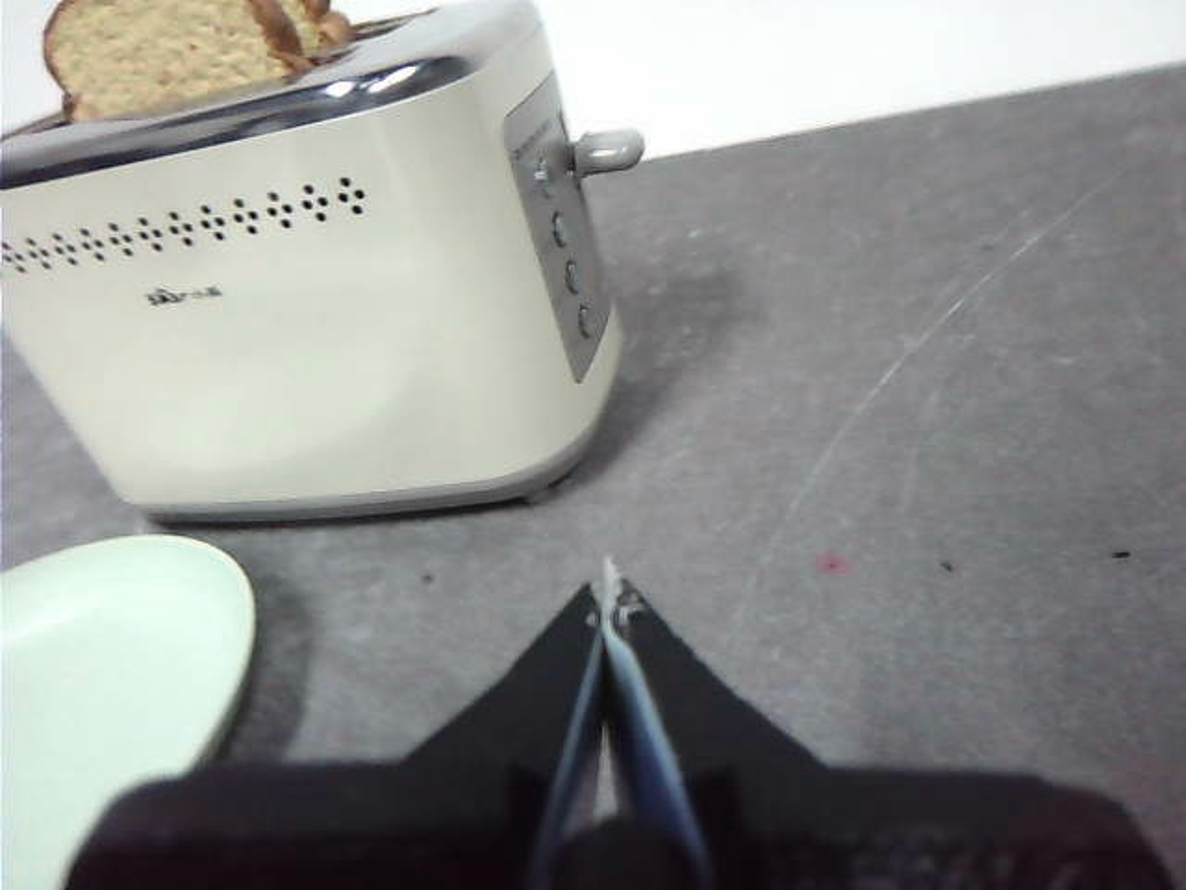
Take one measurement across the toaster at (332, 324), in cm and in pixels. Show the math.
Real size ≈ 18.0 cm
Endpoints: (305, 72), (353, 513)
Apparent size = √((353 − 305)² + (513 − 72)²) = 444 px
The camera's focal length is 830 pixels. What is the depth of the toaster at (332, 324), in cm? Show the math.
Distance from the camera = focal length × real size / apparent size = 830 × 18.0 / 444 = 33.6 cm
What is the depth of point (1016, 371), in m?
0.366
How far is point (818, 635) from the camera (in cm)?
27.3
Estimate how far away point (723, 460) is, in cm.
36.2
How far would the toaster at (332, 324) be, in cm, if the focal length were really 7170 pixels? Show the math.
Distance from the camera = focal length × real size / apparent size = 7170 × 18.0 / 444 = 290.7 cm
